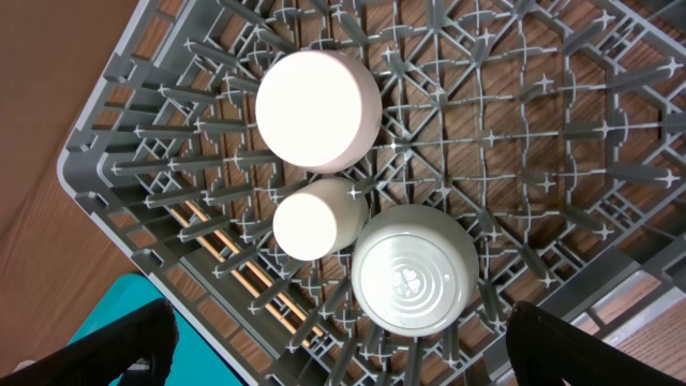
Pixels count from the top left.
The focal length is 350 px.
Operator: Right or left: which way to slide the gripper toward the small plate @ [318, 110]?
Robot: left
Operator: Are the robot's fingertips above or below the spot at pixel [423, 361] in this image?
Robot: above
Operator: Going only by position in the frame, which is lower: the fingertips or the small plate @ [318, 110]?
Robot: the fingertips
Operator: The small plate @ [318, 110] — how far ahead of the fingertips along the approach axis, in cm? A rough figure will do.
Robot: 23
